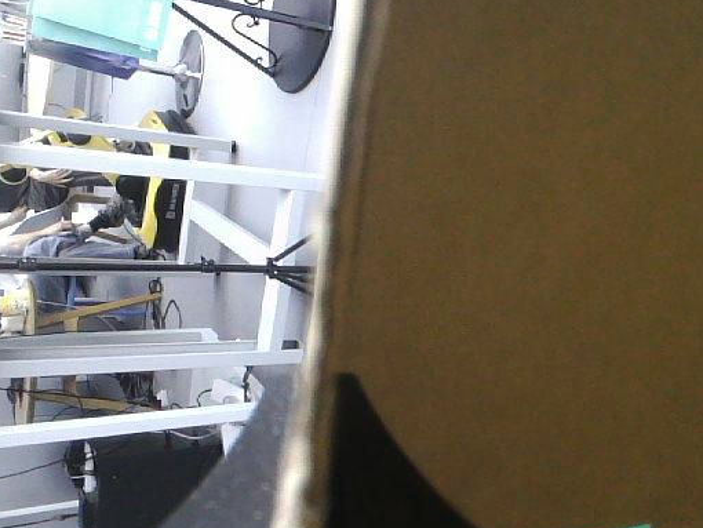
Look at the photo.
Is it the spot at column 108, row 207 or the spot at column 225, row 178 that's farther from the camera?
Looks like the spot at column 108, row 207.

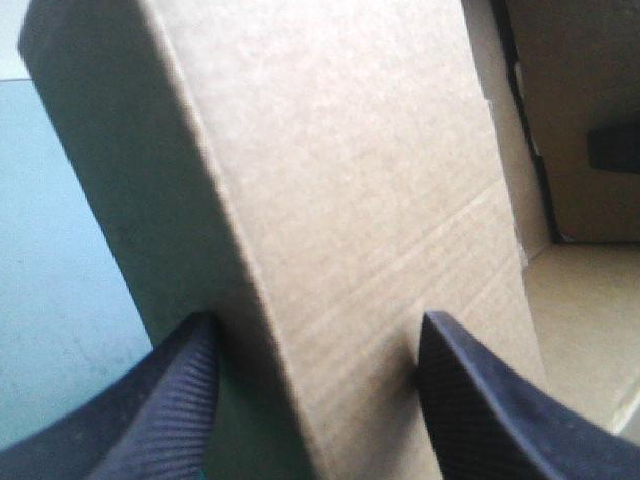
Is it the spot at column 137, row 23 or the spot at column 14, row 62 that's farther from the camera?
Looks like the spot at column 14, row 62.

